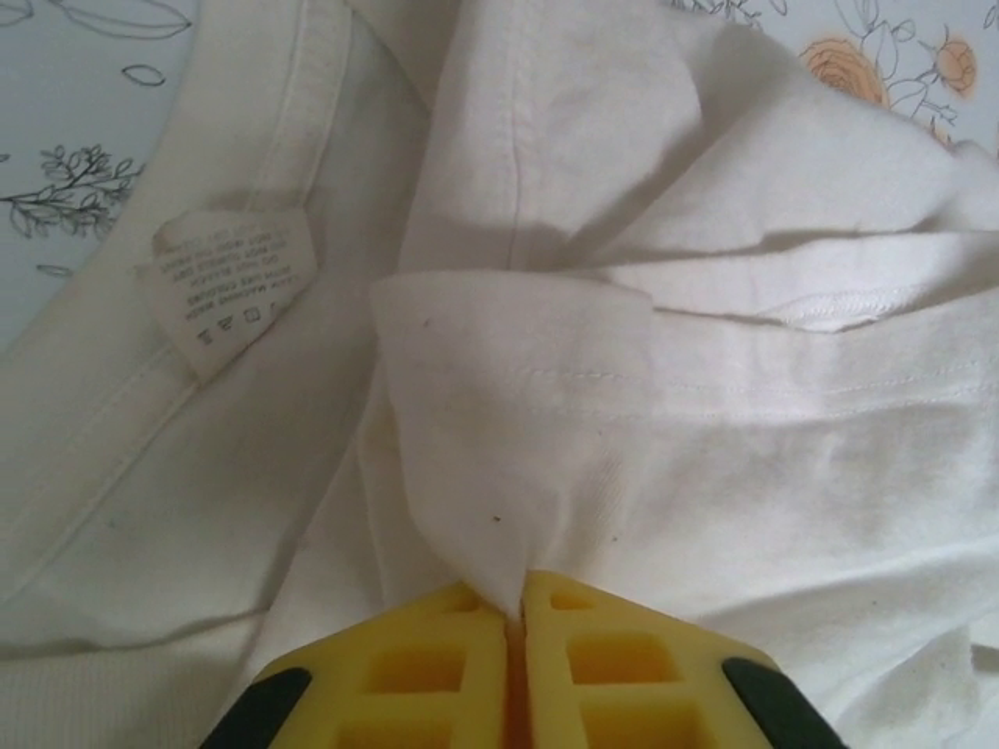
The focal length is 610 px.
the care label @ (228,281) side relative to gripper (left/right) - Left
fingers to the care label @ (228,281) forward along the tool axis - 4.1 cm
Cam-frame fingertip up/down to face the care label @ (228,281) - Up
